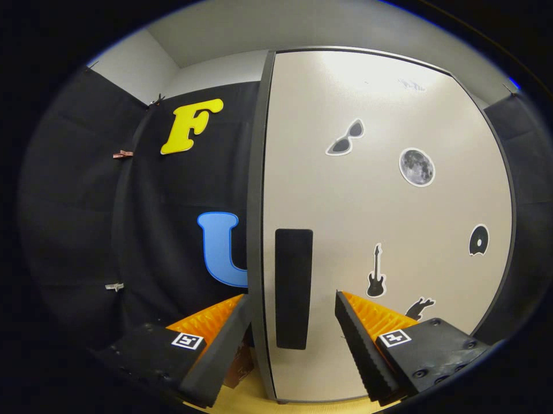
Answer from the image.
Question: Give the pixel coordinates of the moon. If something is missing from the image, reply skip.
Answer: (416, 166)

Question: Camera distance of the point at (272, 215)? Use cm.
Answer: 17.2

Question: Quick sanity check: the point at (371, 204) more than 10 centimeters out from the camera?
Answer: yep

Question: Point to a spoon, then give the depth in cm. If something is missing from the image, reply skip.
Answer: skip

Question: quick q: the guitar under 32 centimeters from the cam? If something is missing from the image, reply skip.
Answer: yep

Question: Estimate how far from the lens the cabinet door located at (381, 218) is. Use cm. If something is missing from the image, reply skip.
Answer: 15.3

